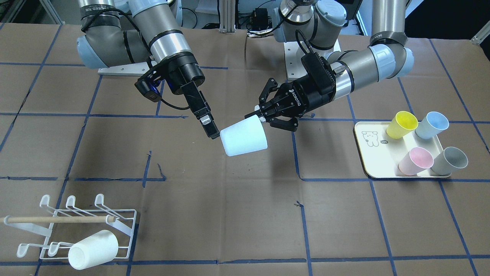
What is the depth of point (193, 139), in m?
0.921
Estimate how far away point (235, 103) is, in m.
1.000
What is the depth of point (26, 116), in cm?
93.6
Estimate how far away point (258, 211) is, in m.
0.806
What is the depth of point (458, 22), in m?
1.943
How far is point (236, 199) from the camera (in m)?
0.824
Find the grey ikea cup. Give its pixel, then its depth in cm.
(448, 161), 85.3 cm
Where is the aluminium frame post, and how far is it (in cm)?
(227, 7), 109.0 cm
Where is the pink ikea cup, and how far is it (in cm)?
(418, 160), 87.7 cm
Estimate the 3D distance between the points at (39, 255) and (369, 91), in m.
1.213
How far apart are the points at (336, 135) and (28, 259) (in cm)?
99.4
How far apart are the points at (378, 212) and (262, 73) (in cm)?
66.0
